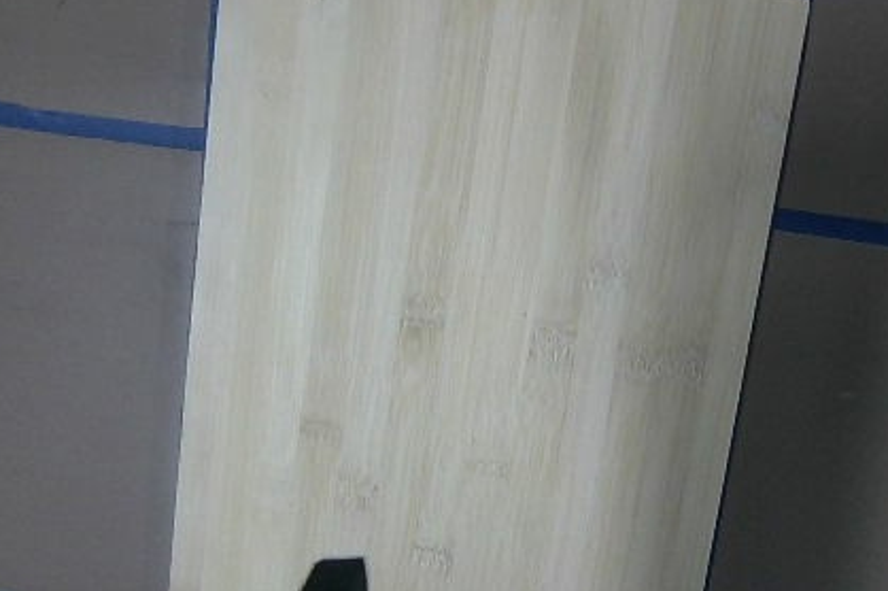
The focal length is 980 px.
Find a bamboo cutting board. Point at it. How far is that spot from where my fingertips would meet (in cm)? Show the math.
Where the fingertips would meet: at (659, 581), depth ~ 16.0 cm
Bamboo cutting board: at (489, 173), depth ~ 41.2 cm
Ahead = object depth - fingertip depth = 41.2 - 16.0 = 25.2 cm
Right of the fingertips ~ -5.3 cm
Down from the fingertips ~ -8.0 cm
Total distance = sqrt(ahead**2 + right**2 + down**2) = sqrt(25.2**2 + (-5.3)**2 + (-8.0)**2) = 27.0 cm
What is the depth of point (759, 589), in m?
0.449
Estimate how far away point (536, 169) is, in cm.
41.1
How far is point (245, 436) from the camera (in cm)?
43.7
